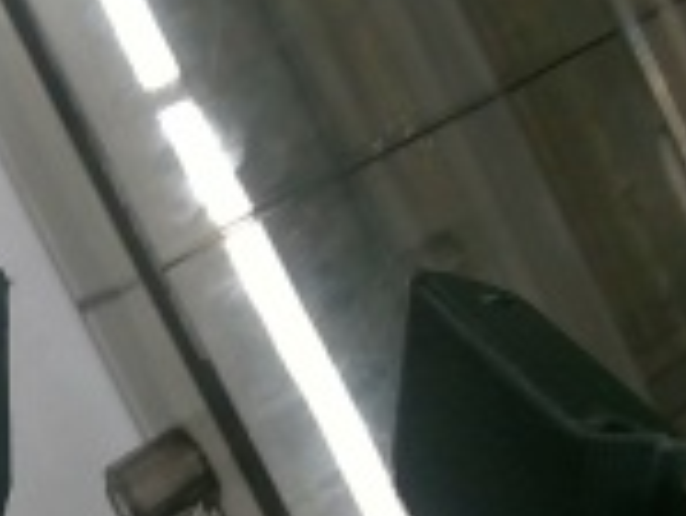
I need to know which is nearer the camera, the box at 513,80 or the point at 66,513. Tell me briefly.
the box at 513,80
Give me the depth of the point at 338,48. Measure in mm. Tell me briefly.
Depth: 189 millimetres.
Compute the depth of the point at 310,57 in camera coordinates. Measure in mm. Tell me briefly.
Somewhere near 194 millimetres.
